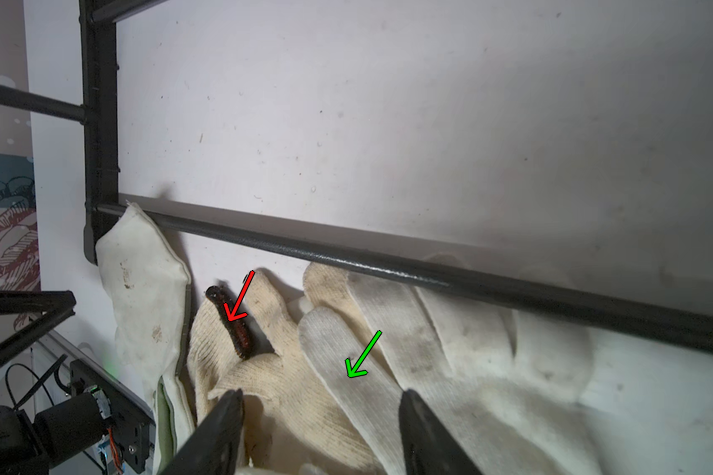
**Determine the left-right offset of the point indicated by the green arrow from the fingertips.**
Right by 0.7 inches

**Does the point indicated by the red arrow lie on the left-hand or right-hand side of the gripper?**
Left

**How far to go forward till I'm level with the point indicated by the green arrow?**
1.9 inches

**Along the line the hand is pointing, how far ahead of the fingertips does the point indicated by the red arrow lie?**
4.6 inches

